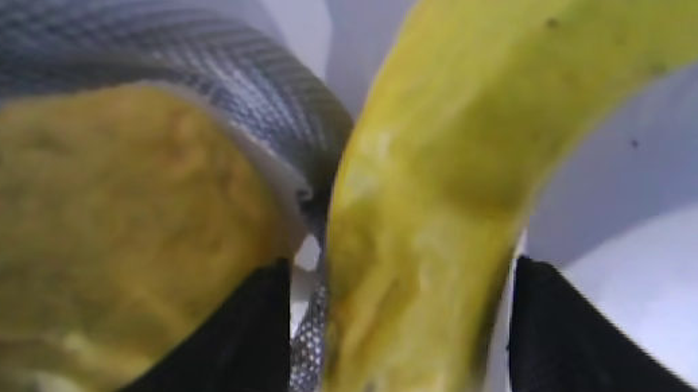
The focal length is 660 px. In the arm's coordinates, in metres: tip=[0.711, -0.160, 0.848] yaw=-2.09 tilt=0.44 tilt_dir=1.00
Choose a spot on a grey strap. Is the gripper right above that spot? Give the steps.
Grey strap: at (240, 88)
Going straight down, the gripper lands at: (396, 308)
Gap right in the image ≈ -0.039 m
Gap up in the image ≈ 0.033 m
Image right, in the arm's axes = (cos(yaw), sin(yaw)) = (cos(-2.09), sin(-2.09)) = (-0.496, -0.868)
Image up, in the arm's axes = (-sin(yaw), cos(yaw)) = (0.868, -0.496)
Move = gap right · image right + gap up · image up = -0.039 · (-0.496, -0.868) + 0.033 · (0.868, -0.496) = (0.048, 0.017) m
New position = tip + move = (0.711, -0.160) + (0.048, 0.017) = (0.759, -0.143) m
Length of the move = √(0.048² + 0.017²) = 0.051 m
Lined up (within 0.02 m)? 0.051 ≥ 0.02, so no
